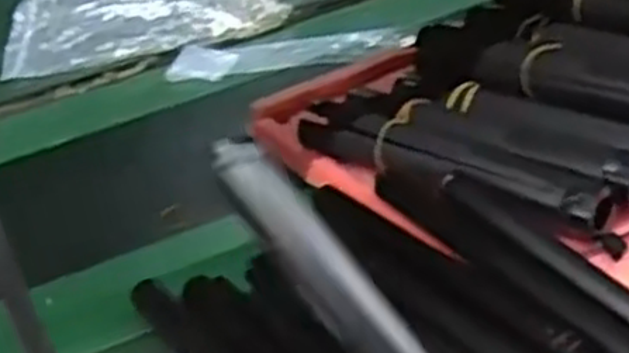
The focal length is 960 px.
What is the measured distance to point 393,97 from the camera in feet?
2.54

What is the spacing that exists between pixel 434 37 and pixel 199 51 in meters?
0.29

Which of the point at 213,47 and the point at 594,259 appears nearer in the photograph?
the point at 594,259

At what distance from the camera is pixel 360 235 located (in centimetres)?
64.3

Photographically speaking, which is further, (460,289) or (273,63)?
(273,63)

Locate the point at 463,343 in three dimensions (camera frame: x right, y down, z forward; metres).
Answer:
(0.085, 0.095, 0.551)

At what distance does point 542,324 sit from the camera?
0.56m

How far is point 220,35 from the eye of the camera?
3.332 ft

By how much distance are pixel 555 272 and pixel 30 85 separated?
600 millimetres

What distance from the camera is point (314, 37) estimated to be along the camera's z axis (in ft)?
3.25

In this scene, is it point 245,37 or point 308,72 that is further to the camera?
point 245,37

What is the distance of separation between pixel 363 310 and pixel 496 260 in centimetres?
27.5

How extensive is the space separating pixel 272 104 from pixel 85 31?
0.30 m

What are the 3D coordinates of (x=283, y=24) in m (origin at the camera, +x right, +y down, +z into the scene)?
(-0.033, -0.162, 1.028)

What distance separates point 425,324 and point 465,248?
8.3 centimetres

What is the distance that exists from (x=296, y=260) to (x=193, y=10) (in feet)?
2.35

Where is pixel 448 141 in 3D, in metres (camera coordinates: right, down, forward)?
(0.098, -0.026, 0.709)

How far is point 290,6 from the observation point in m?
1.05

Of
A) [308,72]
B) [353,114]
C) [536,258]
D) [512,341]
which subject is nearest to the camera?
[512,341]

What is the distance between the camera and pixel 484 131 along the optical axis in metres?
0.71

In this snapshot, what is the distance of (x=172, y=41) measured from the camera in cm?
100.9

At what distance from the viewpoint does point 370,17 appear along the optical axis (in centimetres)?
100.9

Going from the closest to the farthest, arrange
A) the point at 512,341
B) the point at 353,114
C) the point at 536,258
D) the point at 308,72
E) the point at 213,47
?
the point at 512,341, the point at 536,258, the point at 353,114, the point at 308,72, the point at 213,47
